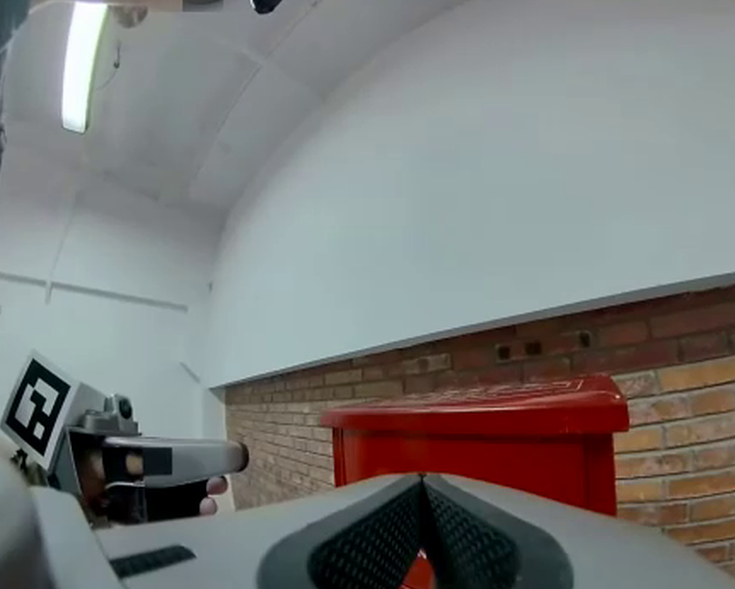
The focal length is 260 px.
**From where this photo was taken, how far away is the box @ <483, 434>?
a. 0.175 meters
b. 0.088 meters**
a

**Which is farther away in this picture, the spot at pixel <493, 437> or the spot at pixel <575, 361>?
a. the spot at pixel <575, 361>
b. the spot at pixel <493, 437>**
a

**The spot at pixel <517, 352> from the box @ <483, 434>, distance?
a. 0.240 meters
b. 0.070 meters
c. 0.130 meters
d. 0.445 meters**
d

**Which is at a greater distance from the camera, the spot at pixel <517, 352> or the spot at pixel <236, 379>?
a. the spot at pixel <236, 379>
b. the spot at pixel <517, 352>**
a

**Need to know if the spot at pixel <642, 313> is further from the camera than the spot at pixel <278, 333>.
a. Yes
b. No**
b

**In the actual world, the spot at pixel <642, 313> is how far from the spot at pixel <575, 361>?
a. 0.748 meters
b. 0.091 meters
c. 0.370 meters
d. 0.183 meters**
d

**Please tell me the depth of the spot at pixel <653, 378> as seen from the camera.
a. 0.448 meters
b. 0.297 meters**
b

